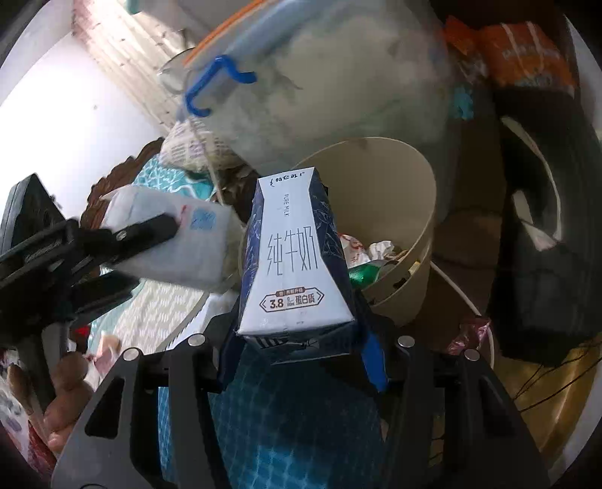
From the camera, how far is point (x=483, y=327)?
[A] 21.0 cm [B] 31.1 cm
[A] 21.0 cm
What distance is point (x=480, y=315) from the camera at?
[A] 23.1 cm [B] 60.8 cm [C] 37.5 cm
[A] 23.1 cm
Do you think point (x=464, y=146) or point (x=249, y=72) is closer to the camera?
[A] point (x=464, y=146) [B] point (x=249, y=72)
[B] point (x=249, y=72)
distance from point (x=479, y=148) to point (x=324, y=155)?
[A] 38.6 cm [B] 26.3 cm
[A] 38.6 cm
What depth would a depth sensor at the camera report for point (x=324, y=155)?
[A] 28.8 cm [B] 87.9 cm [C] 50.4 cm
[A] 28.8 cm
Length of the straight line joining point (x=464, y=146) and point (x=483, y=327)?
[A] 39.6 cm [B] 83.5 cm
[A] 39.6 cm
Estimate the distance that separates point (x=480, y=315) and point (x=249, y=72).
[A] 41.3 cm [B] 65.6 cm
[A] 41.3 cm
